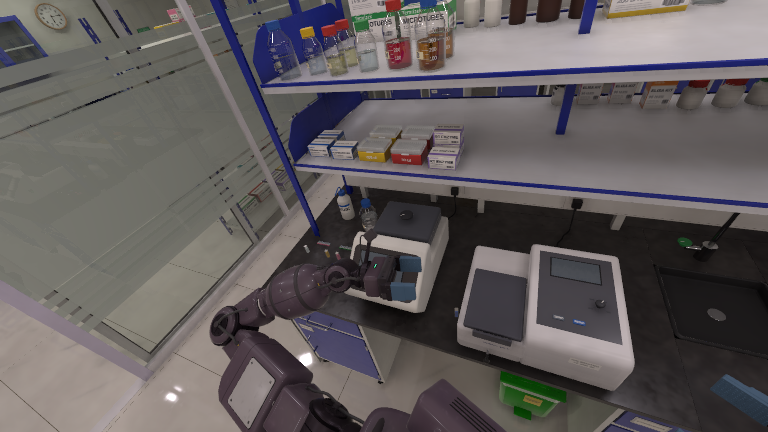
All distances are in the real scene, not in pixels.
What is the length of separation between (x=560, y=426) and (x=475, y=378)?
1.379 feet

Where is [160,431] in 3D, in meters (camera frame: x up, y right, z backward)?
(-1.244, -1.290, -1.698)

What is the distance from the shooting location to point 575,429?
1240mm

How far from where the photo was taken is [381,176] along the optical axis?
1.12 meters

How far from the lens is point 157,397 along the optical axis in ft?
6.07

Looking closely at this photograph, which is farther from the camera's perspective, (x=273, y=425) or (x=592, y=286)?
(x=592, y=286)

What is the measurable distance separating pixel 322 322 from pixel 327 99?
106.4 centimetres

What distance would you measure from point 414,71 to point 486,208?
2.727 feet

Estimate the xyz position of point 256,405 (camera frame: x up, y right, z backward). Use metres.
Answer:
(-0.390, -0.262, -0.605)

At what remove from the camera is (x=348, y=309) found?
46.24 inches

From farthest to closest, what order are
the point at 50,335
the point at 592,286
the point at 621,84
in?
the point at 50,335 > the point at 621,84 > the point at 592,286

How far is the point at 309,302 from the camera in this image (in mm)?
689

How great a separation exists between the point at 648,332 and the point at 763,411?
2.310 ft

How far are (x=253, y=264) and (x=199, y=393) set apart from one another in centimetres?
103.1

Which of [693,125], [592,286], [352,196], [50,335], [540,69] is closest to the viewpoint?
[540,69]

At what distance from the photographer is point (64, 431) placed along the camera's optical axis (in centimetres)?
178.8

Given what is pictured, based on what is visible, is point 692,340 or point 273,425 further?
point 692,340

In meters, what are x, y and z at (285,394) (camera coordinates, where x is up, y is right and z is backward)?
(-0.358, -0.198, -0.590)

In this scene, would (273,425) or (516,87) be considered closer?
(273,425)

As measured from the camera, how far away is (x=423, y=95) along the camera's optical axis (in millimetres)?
4290

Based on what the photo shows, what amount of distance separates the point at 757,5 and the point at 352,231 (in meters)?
1.55

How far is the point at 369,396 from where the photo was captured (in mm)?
1655

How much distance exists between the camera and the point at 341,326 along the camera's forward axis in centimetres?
130.5
